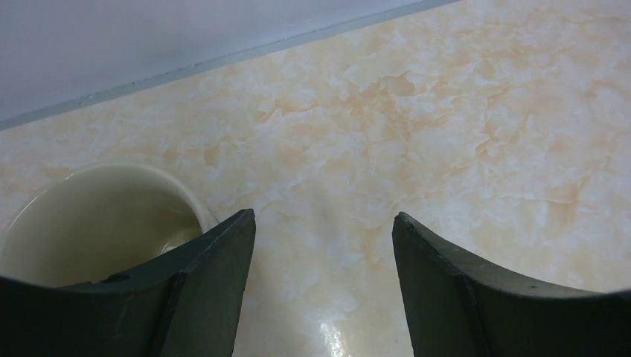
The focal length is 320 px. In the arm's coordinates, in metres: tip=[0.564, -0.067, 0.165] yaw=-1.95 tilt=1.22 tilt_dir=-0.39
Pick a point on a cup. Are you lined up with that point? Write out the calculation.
Cup: at (119, 213)
Spot straight below the gripper: (314, 255)
Error right in the image ~ -0.118 m
Error up in the image ~ 0.012 m
Image right, in the arm's axes = (cos(yaw), sin(yaw)) = (cos(-1.95), sin(-1.95)) = (-0.370, -0.929)
Image up, in the arm's axes = (-sin(yaw), cos(yaw)) = (0.929, -0.370)
Move = error right * image right + error up * image up = -0.118 * (-0.370, -0.929) + 0.012 * (0.929, -0.370) = (0.055, 0.105) m
Target = tip + move = (0.564, -0.067) + (0.055, 0.105) = (0.619, 0.038) m
Length of the move = sqrt(0.055**2 + 0.105**2) = 0.119 m
Lined up (within 0.02 m)? 0.119 >= 0.02, so no
